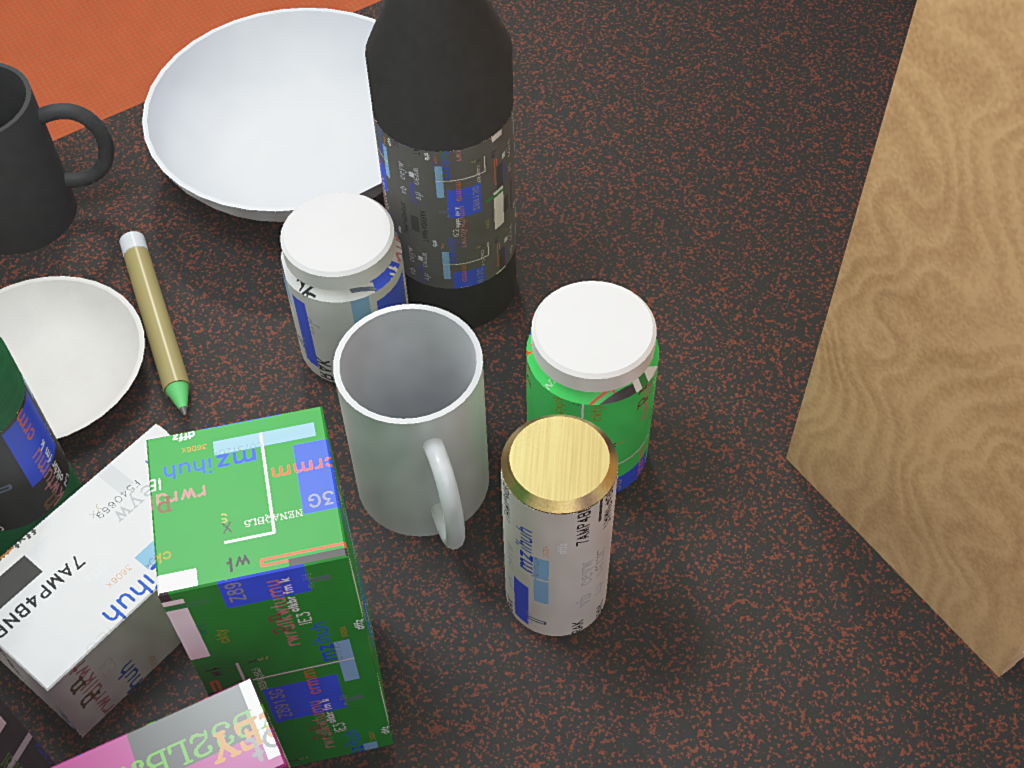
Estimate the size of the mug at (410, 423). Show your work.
True size ≈ 12.8 cm
Opposite edges: (404, 305), (417, 535)
Size in the image = √((417 − 404)² + (535 − 305)²) = 230 px
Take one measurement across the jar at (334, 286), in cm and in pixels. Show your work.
True size ≈ 6.5 cm
Opposite edges: (288, 297), (403, 270)
Size in the image = √((403 − 288)² + (297 − 270)²) = 118 px
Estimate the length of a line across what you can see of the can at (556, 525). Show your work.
True size ≈ 5.1 cm
Opposite edges: (503, 525), (612, 525)
Size in the image = 612 − 503 = 109 px
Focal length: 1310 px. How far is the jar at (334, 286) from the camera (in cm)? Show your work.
Distance = focal length × true size ÷ size in the image = 1310 × 6.5 ÷ 118 = 72.2 cm
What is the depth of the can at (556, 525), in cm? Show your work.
Distance = focal length × true size ÷ size in the image = 1310 × 5.1 ÷ 109 = 61.3 cm
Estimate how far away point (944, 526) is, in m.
0.642
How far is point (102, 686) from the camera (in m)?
0.644
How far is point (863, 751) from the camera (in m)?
0.645
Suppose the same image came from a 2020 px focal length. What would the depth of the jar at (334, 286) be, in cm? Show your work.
Distance = focal length × true size ÷ size in the image = 2020 × 6.5 ÷ 118 = 111.3 cm
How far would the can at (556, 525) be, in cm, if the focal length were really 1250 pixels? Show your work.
Distance = focal length × true size ÷ size in the image = 1250 × 5.1 ÷ 109 = 58.5 cm
